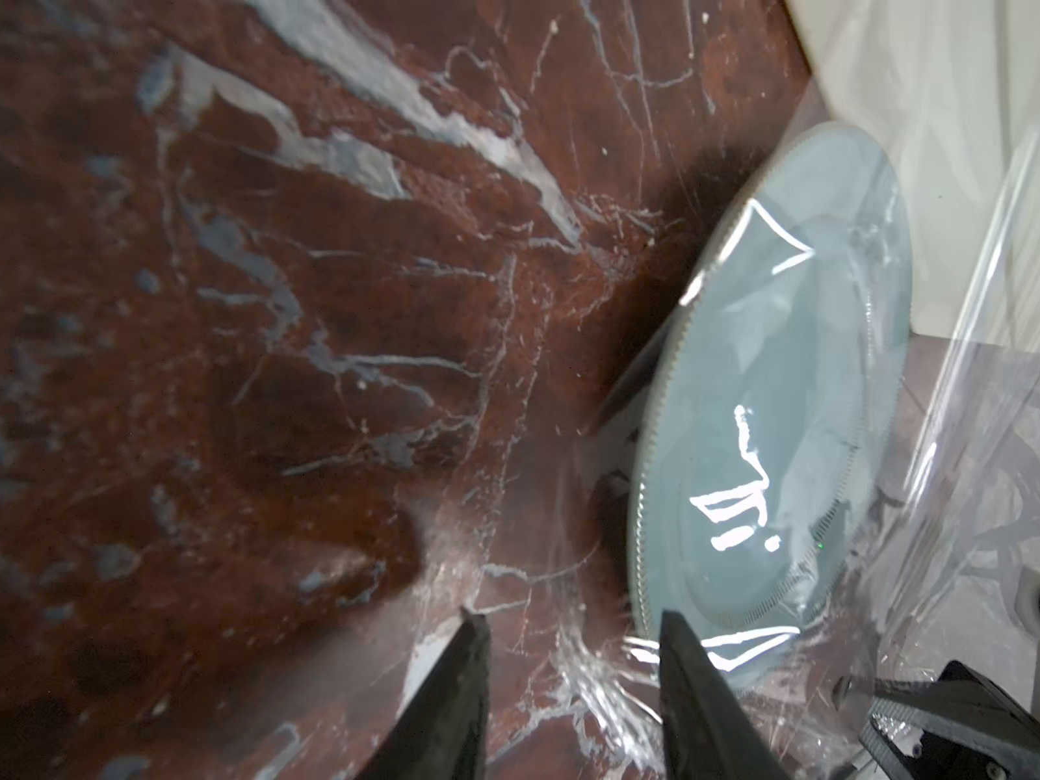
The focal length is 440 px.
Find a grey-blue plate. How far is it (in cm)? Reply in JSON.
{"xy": [778, 377], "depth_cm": 17.5}
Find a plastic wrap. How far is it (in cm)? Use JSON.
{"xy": [799, 434], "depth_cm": 19.8}
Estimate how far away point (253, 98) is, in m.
0.069
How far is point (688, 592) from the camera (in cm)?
15.9
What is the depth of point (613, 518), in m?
0.147
